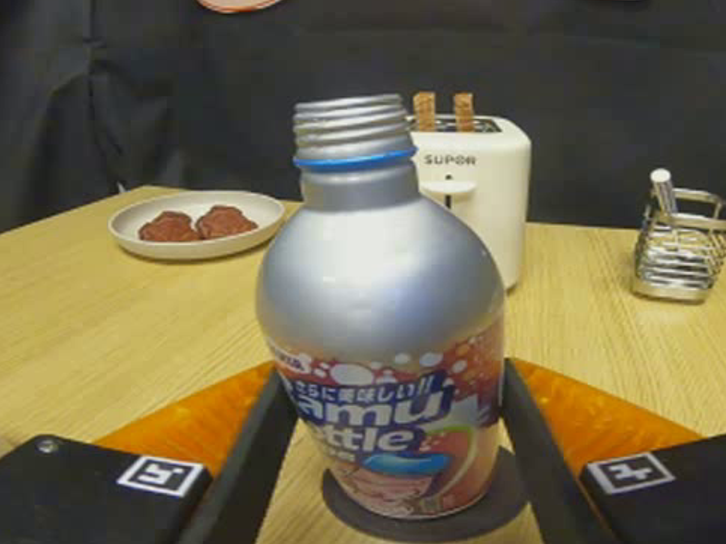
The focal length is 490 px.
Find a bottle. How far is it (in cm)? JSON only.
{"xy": [381, 287], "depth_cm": 10.1}
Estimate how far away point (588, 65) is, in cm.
61.5
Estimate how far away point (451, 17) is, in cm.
66.0
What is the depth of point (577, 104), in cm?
63.9
